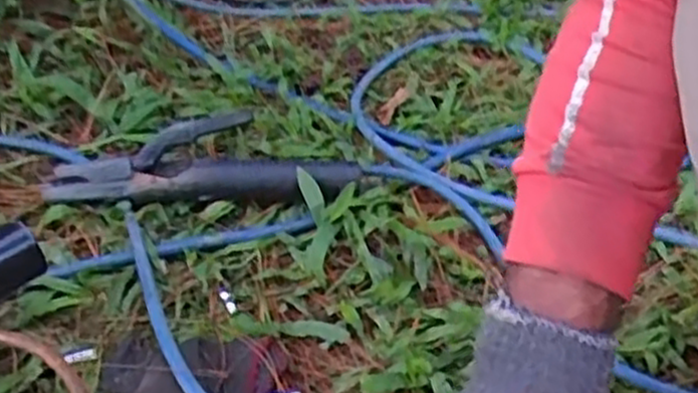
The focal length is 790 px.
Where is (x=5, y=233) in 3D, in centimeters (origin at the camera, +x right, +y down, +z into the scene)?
(-23.1, 2.5, 53.3)

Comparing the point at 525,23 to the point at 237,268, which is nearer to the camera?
the point at 237,268

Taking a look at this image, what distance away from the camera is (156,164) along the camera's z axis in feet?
2.255

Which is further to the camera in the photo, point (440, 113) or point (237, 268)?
point (440, 113)

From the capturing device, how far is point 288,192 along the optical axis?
0.717 m

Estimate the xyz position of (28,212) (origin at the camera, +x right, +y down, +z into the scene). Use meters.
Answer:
(-0.275, 0.014, 0.678)

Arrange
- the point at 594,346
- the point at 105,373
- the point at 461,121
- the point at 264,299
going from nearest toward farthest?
the point at 594,346 → the point at 105,373 → the point at 264,299 → the point at 461,121

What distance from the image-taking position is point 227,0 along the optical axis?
0.950 meters

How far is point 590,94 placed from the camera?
390 millimetres

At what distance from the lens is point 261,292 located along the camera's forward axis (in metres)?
0.643

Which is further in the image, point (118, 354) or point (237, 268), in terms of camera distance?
point (237, 268)

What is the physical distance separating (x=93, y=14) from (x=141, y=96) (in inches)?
6.65

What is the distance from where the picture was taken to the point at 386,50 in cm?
88.3

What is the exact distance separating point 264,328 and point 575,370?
0.976 feet

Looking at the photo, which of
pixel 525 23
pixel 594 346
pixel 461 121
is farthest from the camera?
pixel 525 23

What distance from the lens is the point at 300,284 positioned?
64.6 centimetres

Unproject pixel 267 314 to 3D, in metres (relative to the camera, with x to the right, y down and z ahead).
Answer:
(-0.065, 0.093, 0.634)

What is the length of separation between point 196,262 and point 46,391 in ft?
0.521

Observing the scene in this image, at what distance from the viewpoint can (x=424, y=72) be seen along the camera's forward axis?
2.798ft

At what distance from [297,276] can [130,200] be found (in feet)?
0.529

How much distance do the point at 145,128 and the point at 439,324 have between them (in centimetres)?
34.7

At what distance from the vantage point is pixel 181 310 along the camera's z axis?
624 mm
